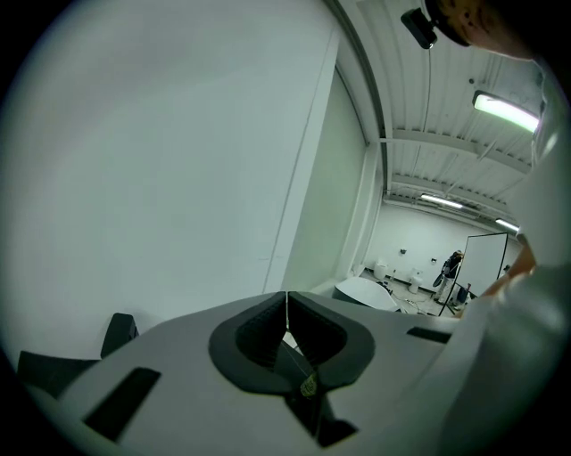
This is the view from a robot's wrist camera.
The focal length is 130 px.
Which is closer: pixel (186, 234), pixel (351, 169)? Pixel (186, 234).
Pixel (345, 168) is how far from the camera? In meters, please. 1.24 metres.
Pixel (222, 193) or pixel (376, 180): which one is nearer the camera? Pixel (222, 193).
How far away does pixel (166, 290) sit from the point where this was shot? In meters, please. 0.20 metres.
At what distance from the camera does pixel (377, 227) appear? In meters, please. 4.33 metres.
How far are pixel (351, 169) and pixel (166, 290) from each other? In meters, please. 1.78 metres.
